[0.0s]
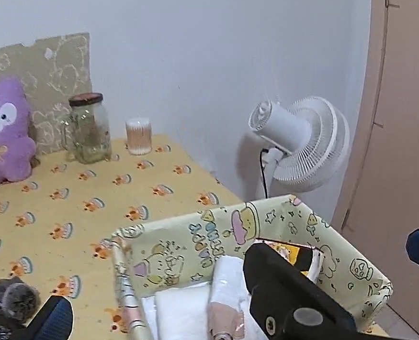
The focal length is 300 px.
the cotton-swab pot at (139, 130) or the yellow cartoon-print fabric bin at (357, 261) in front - the yellow cartoon-print fabric bin
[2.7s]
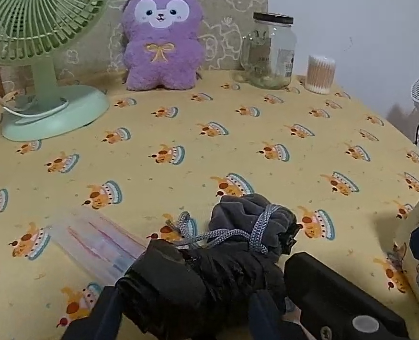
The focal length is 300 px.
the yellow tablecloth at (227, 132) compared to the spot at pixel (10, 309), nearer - the spot at pixel (10, 309)
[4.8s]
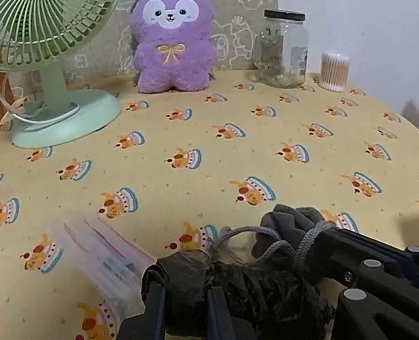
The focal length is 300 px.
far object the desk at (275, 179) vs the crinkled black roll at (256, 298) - the desk
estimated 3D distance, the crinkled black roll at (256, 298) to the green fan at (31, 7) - 12.3 inches
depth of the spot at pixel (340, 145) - 13.2 inches
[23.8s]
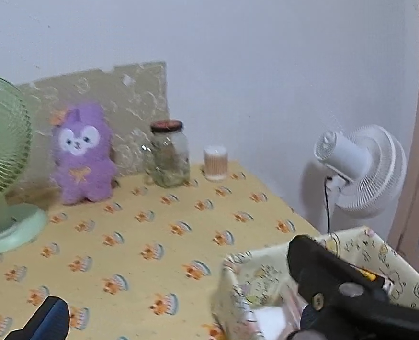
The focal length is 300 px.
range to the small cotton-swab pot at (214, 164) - 26.8 inches
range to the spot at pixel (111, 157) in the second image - 11.9 inches
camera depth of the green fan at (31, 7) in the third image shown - 8.6 inches
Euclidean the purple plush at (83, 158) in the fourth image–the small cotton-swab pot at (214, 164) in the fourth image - 11.5 inches
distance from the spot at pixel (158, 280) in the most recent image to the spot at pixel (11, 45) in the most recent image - 23.9 inches
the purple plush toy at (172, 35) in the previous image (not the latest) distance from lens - 17.1 inches
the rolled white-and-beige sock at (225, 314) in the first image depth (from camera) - 8.6 inches
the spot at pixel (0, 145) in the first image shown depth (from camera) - 18.8 inches
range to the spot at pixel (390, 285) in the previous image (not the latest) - 3.0 inches
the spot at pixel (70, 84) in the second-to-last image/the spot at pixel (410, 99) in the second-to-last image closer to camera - the spot at pixel (70, 84) in the second-to-last image
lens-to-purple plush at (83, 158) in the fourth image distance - 22.8 inches
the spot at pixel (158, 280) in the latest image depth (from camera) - 15.1 inches
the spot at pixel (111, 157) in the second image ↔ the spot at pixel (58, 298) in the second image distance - 6.7 inches
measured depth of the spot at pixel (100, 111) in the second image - 15.8 inches
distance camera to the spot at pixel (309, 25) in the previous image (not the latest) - 22.3 inches
